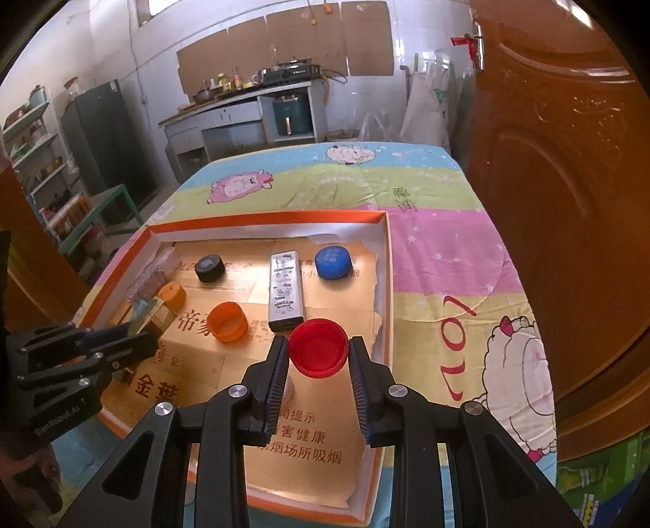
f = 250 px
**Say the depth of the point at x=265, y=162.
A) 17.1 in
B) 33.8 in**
A)

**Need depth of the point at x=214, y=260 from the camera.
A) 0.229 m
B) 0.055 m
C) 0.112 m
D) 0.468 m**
A)

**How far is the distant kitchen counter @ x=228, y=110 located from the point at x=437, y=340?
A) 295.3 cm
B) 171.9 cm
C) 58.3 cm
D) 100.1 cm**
B)

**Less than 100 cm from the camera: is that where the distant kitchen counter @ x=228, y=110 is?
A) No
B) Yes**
A)

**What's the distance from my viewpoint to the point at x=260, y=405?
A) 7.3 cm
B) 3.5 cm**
A)

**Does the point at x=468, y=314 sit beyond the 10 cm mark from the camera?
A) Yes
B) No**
A)

